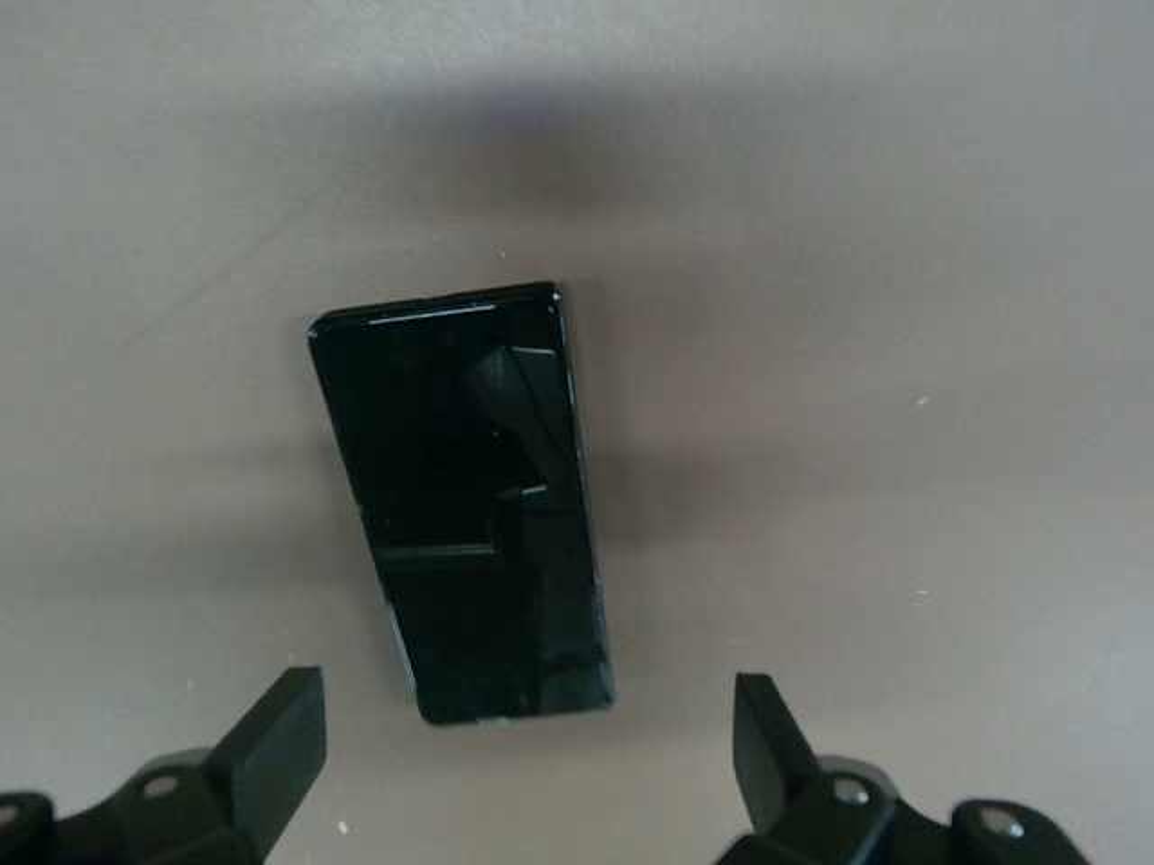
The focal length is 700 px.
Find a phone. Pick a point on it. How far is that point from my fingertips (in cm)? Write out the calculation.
Where the fingertips would meet: at (535, 689), depth ≈ 16.4 cm
Phone: at (451, 400), depth ≈ 20.4 cm
Forward = object depth - fingertip depth = 20.4 - 16.4 = 4.0 cm
Right of the fingertips ≈ -2.7 cm
Down from the fingertips ≈ -7.0 cm
Straight-line distance = sqrt(forward^2 + right^2 + down^2) = sqrt(4.0^2 + (-2.7)^2 + (-7.0)^2) = 8.5 cm
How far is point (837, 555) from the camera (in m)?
0.250
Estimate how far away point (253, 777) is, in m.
0.118
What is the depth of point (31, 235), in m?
0.187
